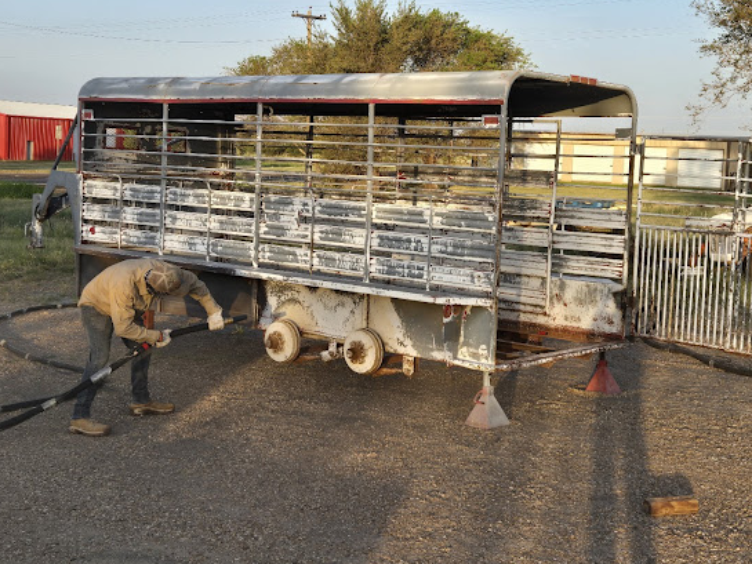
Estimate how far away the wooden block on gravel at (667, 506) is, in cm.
598.4
